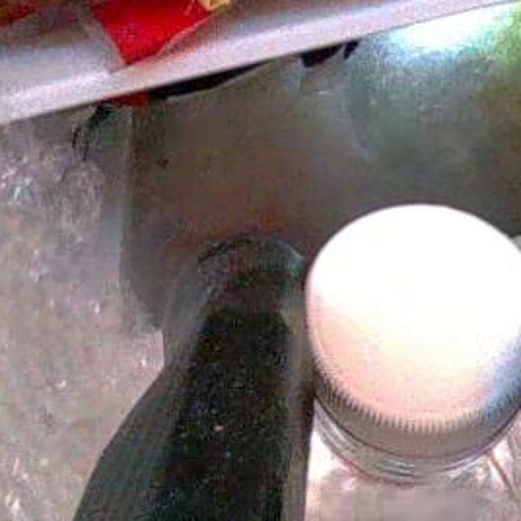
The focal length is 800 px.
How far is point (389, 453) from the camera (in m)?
0.088
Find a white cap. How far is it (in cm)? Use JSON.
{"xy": [422, 298], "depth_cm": 8.9}
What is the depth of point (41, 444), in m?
0.156
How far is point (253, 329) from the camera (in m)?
0.076
